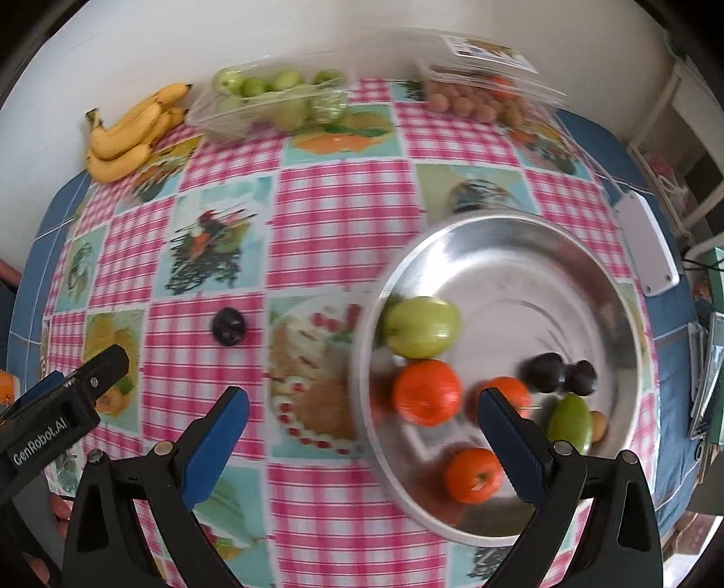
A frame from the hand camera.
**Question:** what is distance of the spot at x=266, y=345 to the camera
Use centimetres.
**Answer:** 18.5 centimetres

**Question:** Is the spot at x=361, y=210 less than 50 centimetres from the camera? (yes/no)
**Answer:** yes

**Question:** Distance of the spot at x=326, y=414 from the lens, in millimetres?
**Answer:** 170 millimetres

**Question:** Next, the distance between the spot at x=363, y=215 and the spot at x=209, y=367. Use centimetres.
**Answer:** 16.8 centimetres

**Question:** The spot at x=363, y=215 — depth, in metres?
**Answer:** 0.212 metres

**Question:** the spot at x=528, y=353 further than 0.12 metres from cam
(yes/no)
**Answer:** yes

